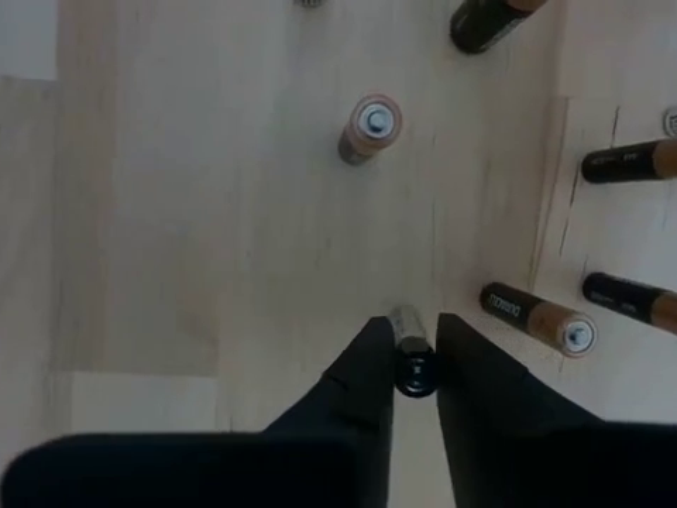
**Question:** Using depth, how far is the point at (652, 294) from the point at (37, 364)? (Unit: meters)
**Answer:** roughly 0.165 meters

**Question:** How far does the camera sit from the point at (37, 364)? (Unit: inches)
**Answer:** roughly 5.1 inches

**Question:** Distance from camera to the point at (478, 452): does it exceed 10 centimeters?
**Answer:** no

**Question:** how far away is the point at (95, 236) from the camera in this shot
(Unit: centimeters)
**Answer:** roughly 12.6 centimeters

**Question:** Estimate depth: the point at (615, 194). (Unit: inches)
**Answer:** roughly 5.4 inches

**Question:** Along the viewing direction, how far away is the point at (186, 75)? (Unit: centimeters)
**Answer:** roughly 12.4 centimeters

